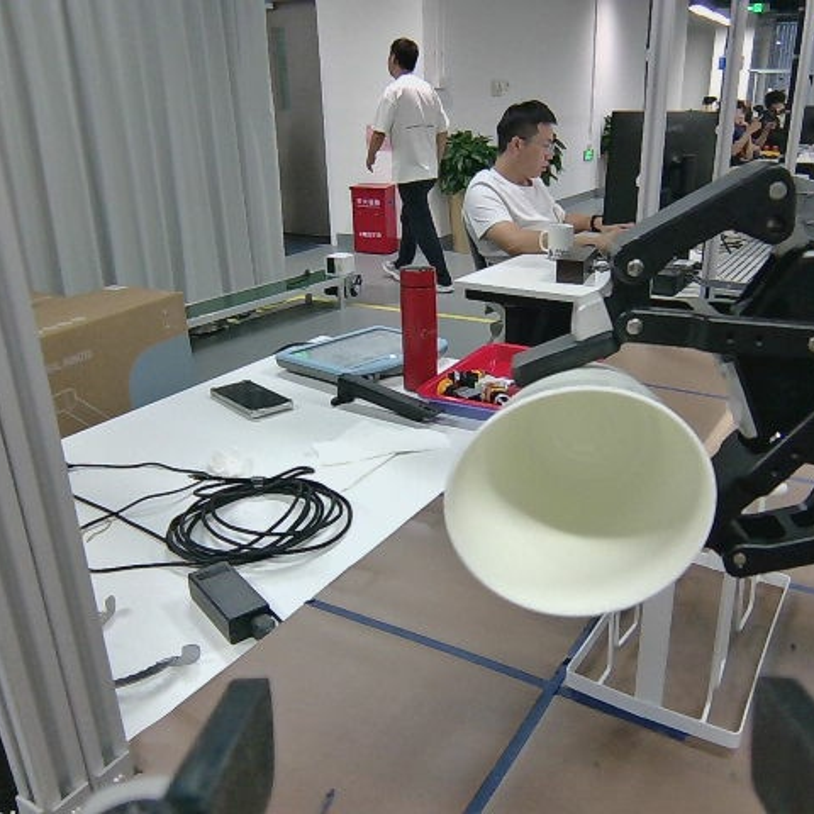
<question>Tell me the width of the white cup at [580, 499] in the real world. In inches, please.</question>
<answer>About 3.1 in, judging by the image.</answer>
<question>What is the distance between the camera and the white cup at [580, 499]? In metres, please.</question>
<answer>It's roughly 0.260 m from the lens.</answer>
